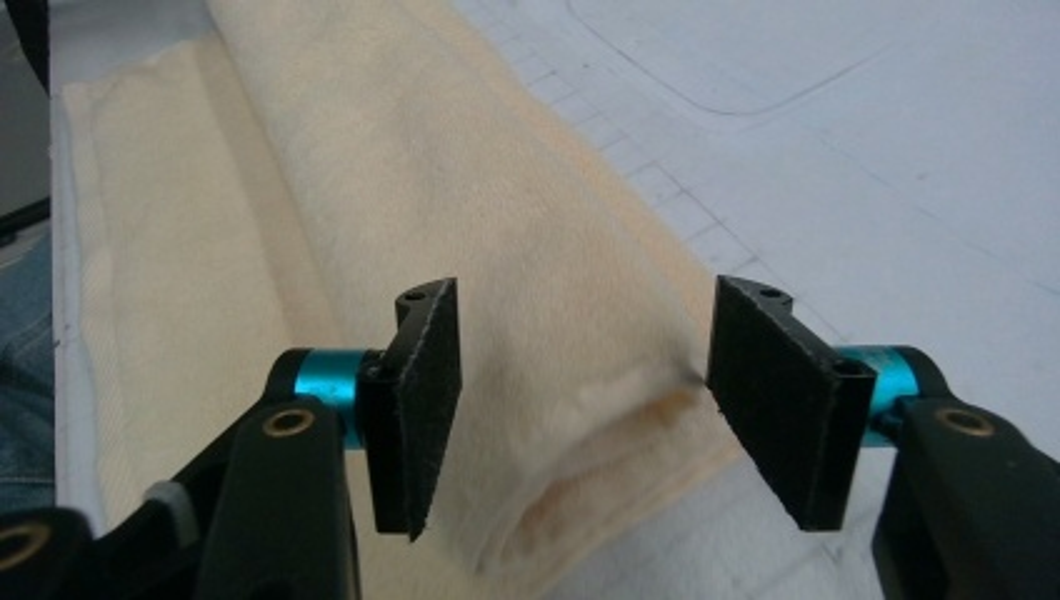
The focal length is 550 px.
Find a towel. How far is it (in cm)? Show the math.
Position in the image: (326, 161)
Edges: (83, 320), (709, 273)
Apparent span = √((709 − 83)² + (320 − 273)²) = 628 px
Actual span ≈ 24.0 cm
Depth = focal length × actual span ÷ apparent span = 550 × 24.0 ÷ 628 = 21.0 cm
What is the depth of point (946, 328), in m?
0.164
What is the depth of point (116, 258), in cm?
23.0
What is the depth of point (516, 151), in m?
0.175
